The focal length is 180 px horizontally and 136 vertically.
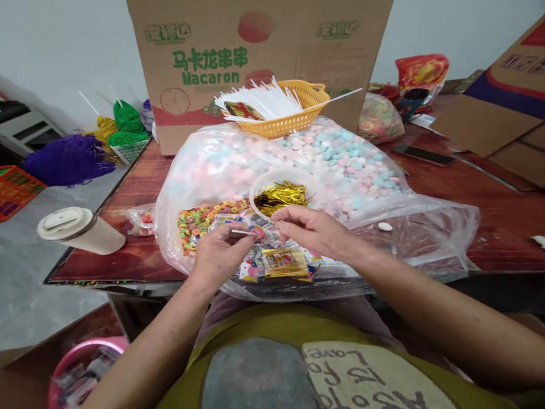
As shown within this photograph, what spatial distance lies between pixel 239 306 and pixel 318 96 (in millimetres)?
677

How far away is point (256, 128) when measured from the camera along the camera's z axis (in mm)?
430

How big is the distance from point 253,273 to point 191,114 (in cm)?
68.3

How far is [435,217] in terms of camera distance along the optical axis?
476 millimetres

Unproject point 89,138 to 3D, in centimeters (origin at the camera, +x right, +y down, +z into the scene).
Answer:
(-177.3, -86.0, 140.5)

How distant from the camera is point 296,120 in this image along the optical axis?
447 millimetres

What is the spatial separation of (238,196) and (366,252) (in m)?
0.315

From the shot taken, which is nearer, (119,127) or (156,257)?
(156,257)

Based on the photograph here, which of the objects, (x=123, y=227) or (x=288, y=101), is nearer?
(x=123, y=227)

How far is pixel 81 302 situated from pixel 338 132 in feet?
5.292

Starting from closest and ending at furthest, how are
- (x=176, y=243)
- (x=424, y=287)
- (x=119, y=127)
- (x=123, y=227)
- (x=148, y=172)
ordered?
(x=424, y=287), (x=176, y=243), (x=123, y=227), (x=148, y=172), (x=119, y=127)

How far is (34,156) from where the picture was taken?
121.9 cm

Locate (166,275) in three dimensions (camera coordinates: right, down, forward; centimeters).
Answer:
(-22.1, 19.7, 33.0)

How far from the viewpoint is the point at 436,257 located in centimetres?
42.8

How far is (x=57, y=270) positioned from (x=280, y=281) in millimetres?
503

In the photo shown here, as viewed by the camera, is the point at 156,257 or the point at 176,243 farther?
the point at 156,257

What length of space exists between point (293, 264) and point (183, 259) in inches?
8.22

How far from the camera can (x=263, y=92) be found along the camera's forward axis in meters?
0.490

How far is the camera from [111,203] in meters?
0.453

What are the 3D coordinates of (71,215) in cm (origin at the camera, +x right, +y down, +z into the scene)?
(-35.7, 2.7, 25.0)

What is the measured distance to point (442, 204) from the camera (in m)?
0.383

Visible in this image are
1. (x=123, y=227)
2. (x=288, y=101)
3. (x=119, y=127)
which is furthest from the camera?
(x=119, y=127)

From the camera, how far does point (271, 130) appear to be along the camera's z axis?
0.447 metres
